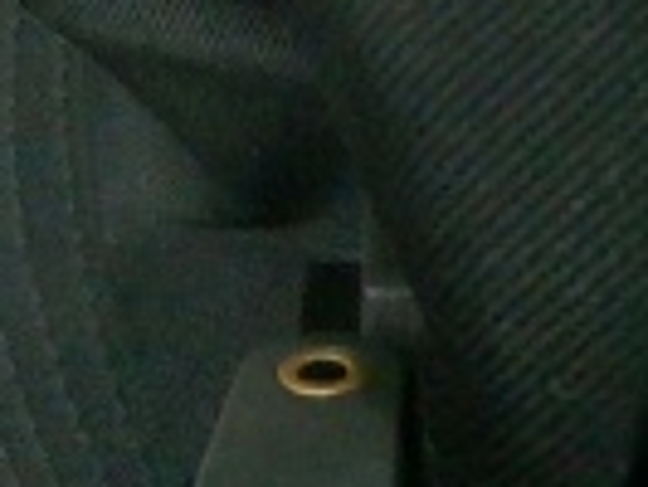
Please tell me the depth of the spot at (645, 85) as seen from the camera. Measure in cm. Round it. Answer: Approx. 6 cm.
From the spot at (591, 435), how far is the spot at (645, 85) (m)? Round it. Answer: Approx. 0.02 m.
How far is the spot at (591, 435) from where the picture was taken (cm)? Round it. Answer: Approx. 7 cm.
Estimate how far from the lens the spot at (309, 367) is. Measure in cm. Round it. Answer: Approx. 8 cm.
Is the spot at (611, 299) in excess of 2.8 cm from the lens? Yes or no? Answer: Yes.
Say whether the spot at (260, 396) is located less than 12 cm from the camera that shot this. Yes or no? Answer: Yes.
